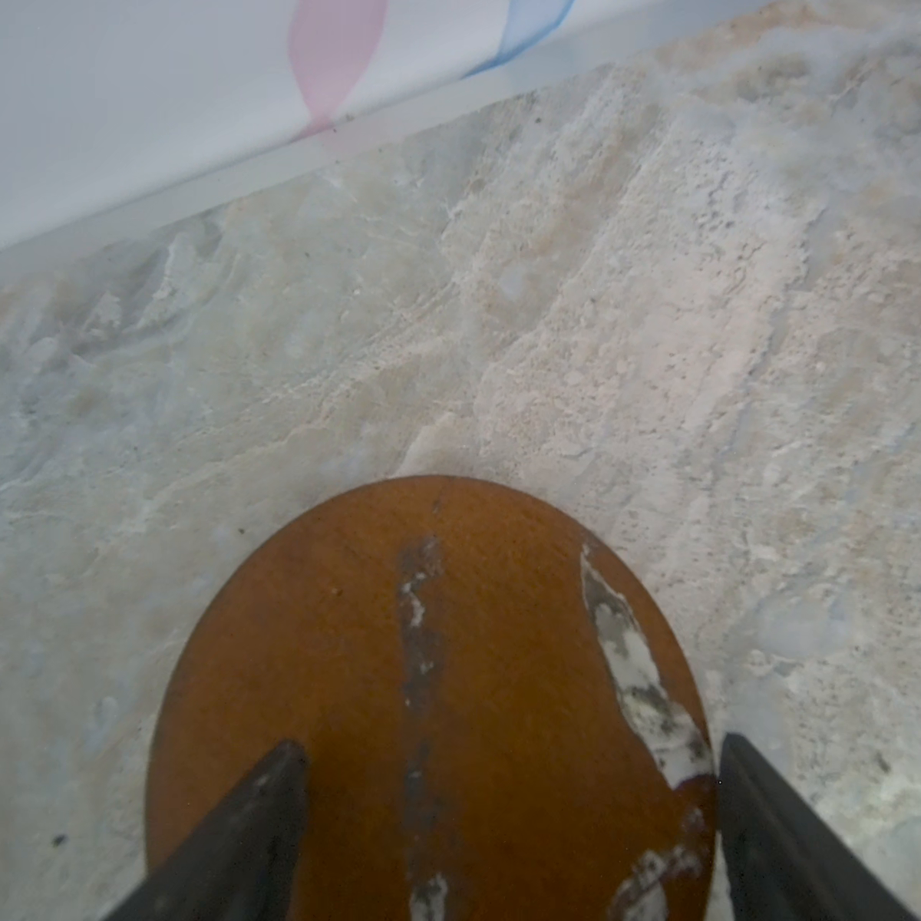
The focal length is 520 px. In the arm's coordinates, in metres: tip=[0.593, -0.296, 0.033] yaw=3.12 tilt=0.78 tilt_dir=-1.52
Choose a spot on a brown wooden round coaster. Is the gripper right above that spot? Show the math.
Brown wooden round coaster: pixel (433, 635)
Going straight down, the gripper lands at: (503, 760)
Gap right in the image ≈ -0.011 m
Gap up in the image ≈ 0.021 m
Image right, in the arm's axes = (cos(yaw), sin(yaw)) = (cos(3.12), sin(3.12)) = (-1.000, 0.022)
Image up, in the arm's axes = (-sin(yaw), cos(yaw)) = (-0.022, -1.000)
Move = gap right × image right + gap up × image up = -0.011 × (-1.000, 0.022) + 0.021 × (-0.022, -1.000) = (0.011, -0.021) m
Target = tip + move = (0.593, -0.296) + (0.011, -0.021) = (0.604, -0.317) m
Distance to move = √(0.011² + (-0.021)²) = 0.024 m
Lined up (within 0.02 m)? 0.024 ≥ 0.02, so no
